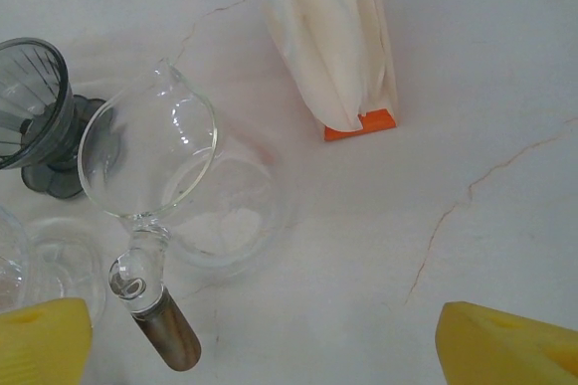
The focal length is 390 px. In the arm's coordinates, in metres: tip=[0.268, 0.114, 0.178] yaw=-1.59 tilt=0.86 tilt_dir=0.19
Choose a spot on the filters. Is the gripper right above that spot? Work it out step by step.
Filters: at (324, 31)
Going straight down, the gripper lands at: (324, 325)
Offset right in the image ~ 0.016 m
Offset up in the image ~ 0.156 m
Image right, in the arm's axes = (cos(yaw), sin(yaw)) = (cos(-1.59), sin(-1.59)) = (-0.019, -1.000)
Image up, in the arm's axes = (-sin(yaw), cos(yaw)) = (1.000, -0.019)
Move = offset right * image right + offset up * image up = 0.016 * (-0.019, -1.000) + 0.156 * (1.000, -0.019) = (0.156, -0.019) m
Target = tip + move = (0.268, 0.114) + (0.156, -0.019) = (0.424, 0.095) m
Length of the move = sqrt(0.156**2 + (-0.019)**2) = 0.157 m
Lined up (within 0.02 m)? 0.157 >= 0.02, so no
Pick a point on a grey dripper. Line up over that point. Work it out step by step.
Grey dripper: at (6, 105)
Going straight down, the gripper lands at: (324, 325)
Offset right in the image ~ -0.235 m
Offset up in the image ~ 0.161 m
Image right, in the arm's axes = (cos(yaw), sin(yaw)) = (cos(-1.59), sin(-1.59)) = (-0.019, -1.000)
Image up, in the arm's axes = (-sin(yaw), cos(yaw)) = (1.000, -0.019)
Move = offset right * image right + offset up * image up = -0.235 * (-0.019, -1.000) + 0.161 * (1.000, -0.019) = (0.165, 0.232) m
Target = tip + move = (0.268, 0.114) + (0.165, 0.232) = (0.433, 0.346) m
Length of the move = sqrt(0.165**2 + 0.232**2) = 0.285 m
Lined up before the move (within 0.02 m)? 0.285 >= 0.02, so no
